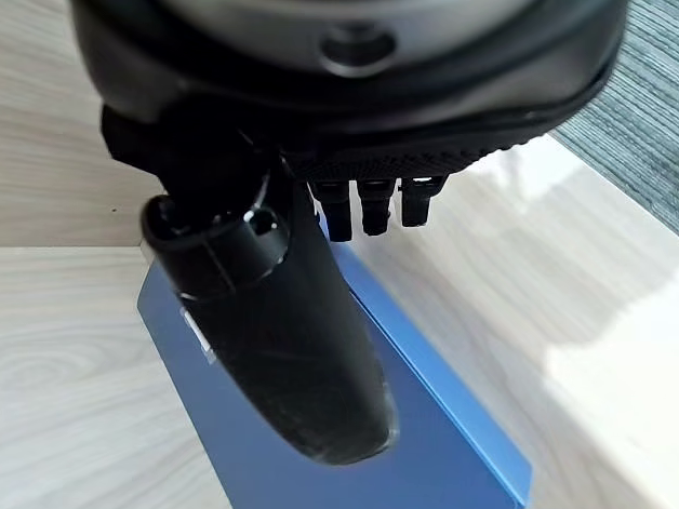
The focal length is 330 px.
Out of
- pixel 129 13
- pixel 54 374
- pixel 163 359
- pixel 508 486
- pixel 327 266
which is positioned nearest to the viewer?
pixel 129 13

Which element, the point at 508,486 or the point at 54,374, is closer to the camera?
the point at 508,486

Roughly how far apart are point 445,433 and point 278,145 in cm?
14.4

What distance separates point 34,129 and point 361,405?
1.036 feet

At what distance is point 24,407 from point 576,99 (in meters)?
0.361

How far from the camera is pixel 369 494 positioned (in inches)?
6.92

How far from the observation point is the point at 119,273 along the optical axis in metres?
0.363

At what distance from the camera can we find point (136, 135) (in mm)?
58

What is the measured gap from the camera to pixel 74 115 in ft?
0.840

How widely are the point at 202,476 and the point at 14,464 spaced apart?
131mm

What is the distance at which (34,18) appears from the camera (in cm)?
19.8

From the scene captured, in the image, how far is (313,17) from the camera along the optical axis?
1.69 inches

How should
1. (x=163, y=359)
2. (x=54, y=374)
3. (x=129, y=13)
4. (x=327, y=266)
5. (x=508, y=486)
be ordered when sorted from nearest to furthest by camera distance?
(x=129, y=13) → (x=327, y=266) → (x=508, y=486) → (x=54, y=374) → (x=163, y=359)

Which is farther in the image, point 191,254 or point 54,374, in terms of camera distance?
point 54,374

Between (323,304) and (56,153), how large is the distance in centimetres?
32.2

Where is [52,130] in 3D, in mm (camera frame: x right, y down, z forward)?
(-222, -96, 255)

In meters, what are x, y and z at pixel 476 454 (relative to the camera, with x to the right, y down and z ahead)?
(0.059, 0.087, 0.139)

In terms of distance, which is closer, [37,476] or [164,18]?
[164,18]

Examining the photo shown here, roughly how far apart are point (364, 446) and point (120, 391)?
294 mm

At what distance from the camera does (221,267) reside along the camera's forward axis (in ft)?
0.185

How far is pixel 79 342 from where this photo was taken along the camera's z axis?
0.966 ft

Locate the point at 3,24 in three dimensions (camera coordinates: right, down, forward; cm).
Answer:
(-19.8, -13.6, 19.0)

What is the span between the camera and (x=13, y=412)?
0.766 ft
